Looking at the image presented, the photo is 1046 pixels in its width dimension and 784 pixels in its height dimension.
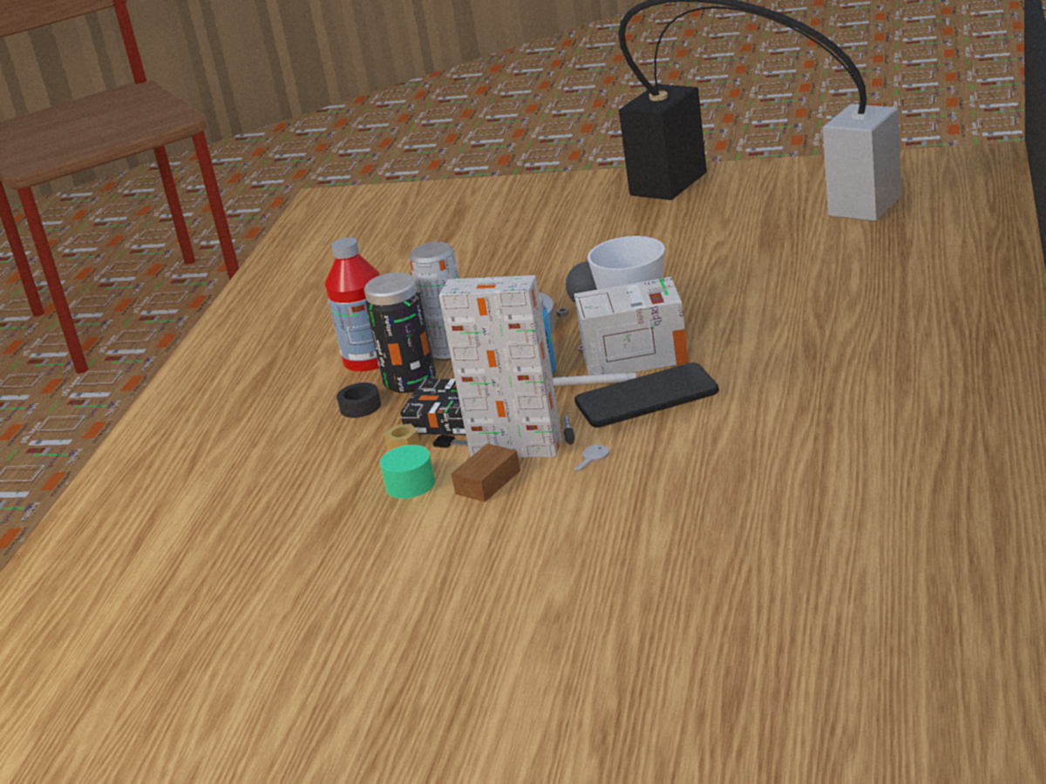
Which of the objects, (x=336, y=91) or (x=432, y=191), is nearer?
(x=432, y=191)

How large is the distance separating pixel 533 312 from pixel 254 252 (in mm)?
797

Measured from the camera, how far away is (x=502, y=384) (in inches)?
66.48

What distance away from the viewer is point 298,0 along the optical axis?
15.533 ft

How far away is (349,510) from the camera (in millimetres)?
1691

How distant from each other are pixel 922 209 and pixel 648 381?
53.2 centimetres

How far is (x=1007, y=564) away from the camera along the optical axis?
4.748 feet

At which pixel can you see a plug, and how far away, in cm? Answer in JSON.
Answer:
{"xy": [568, 431], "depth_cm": 174.1}

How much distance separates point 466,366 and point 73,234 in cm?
285.4

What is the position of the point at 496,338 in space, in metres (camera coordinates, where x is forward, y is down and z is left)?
(1.662, -0.054, 0.027)

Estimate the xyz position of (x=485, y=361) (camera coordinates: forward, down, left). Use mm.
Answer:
(1679, -31, 39)

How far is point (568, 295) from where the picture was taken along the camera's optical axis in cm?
200.4

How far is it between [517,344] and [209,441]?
418 mm

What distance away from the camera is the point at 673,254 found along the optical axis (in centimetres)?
211.2

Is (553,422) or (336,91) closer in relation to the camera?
(553,422)

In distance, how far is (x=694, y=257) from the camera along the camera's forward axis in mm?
2096

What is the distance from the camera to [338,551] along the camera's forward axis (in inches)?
64.02

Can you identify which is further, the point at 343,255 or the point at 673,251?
the point at 673,251
